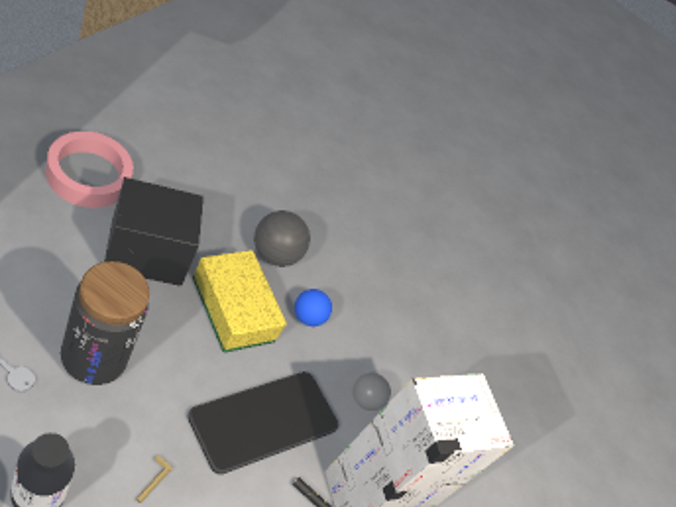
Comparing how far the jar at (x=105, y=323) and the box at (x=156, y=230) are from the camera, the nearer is the jar.
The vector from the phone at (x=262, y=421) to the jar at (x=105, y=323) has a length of 8.4 inches.
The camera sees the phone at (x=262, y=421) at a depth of 33.3 inches.
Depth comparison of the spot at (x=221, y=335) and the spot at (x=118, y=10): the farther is the spot at (x=118, y=10).
